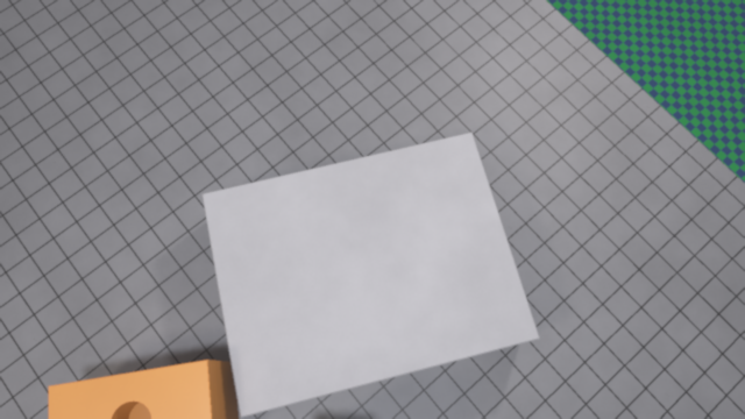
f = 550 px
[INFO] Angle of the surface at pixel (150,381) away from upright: 90 degrees
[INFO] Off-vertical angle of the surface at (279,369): 90 degrees
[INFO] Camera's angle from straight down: 17 degrees
